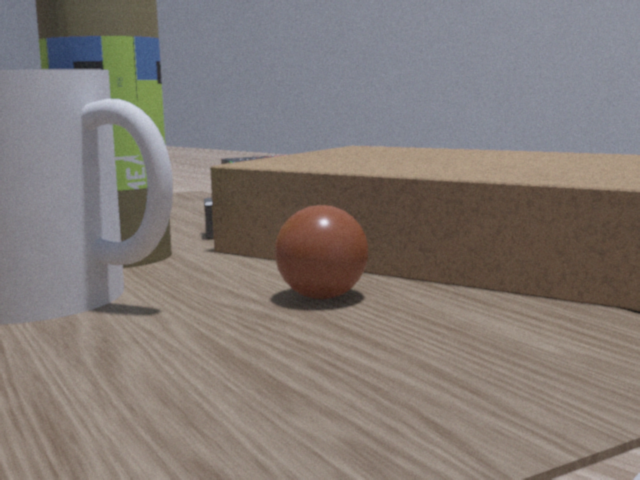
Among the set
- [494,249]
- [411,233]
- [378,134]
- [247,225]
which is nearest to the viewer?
[494,249]

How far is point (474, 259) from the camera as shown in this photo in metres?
0.35

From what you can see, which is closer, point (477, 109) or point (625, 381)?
point (625, 381)

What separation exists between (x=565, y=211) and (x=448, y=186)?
0.172 ft

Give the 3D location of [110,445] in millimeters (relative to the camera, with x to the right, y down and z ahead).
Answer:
(-54, 53, 204)

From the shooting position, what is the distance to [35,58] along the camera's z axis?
4.51m

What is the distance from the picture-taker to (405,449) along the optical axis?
199 mm

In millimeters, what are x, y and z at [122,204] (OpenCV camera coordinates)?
(-99, -18, 397)

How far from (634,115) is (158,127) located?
271.8 cm

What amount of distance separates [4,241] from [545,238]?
8.52 inches

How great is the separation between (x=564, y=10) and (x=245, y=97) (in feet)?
4.99

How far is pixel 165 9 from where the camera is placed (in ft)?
12.85

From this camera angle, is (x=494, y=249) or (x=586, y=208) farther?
(x=494, y=249)

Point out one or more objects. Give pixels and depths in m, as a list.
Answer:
- ball (321, 252): 0.316 m

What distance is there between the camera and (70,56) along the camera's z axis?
0.38 metres

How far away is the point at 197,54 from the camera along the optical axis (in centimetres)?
385.6

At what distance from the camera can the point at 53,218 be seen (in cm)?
31.2

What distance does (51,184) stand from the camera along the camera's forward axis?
0.31 meters
